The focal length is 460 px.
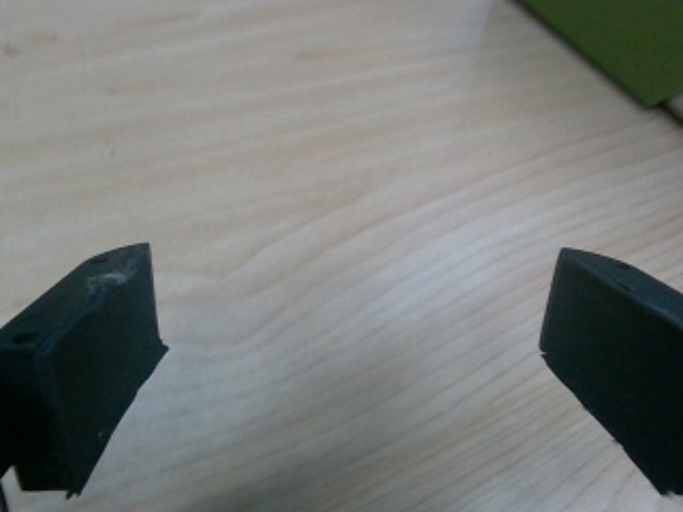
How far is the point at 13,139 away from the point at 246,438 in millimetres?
157

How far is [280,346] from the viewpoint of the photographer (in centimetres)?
14.6

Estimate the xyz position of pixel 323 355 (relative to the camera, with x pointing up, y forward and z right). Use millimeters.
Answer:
(-31, 146, -6)

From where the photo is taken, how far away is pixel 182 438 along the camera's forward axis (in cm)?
12.8

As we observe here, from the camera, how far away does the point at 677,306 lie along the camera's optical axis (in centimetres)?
7.6

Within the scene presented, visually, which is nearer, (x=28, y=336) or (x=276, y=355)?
(x=28, y=336)

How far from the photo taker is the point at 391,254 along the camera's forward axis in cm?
17.0

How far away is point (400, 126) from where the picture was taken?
0.208 meters

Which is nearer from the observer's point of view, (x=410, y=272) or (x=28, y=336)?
(x=28, y=336)

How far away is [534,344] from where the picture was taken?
15.6 centimetres

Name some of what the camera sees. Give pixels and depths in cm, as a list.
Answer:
- green box [666, 43]: 21.1 cm

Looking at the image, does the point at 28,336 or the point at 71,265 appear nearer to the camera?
the point at 28,336

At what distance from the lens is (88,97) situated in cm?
19.9

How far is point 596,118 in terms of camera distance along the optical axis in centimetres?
22.5

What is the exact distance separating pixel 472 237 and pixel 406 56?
4.44 inches

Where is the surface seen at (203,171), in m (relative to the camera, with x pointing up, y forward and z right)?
(0.034, 0.182, -0.055)

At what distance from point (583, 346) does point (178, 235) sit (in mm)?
130

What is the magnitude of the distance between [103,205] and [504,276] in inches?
5.90
